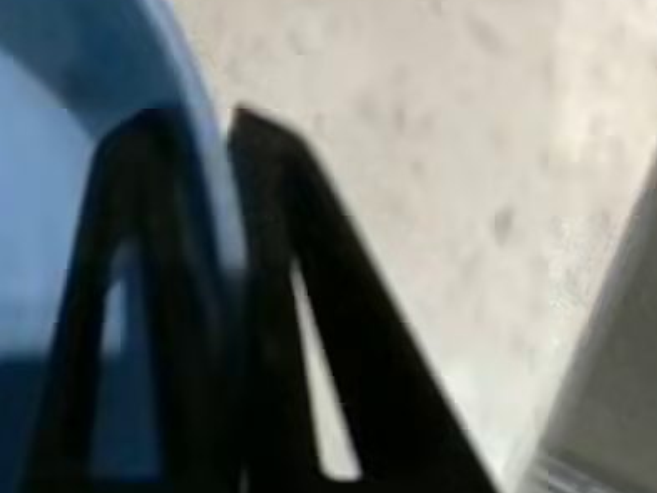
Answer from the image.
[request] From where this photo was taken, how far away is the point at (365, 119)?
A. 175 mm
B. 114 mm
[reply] A. 175 mm
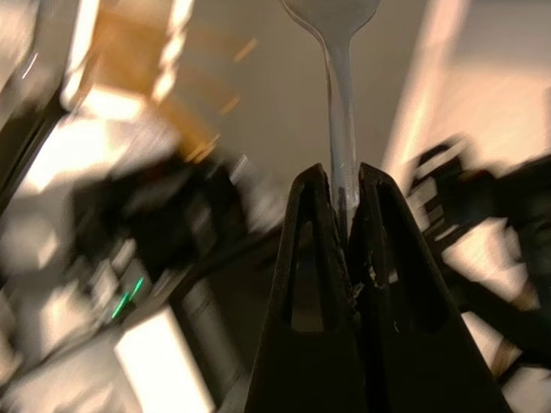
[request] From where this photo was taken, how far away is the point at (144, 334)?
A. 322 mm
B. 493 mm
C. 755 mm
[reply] B. 493 mm
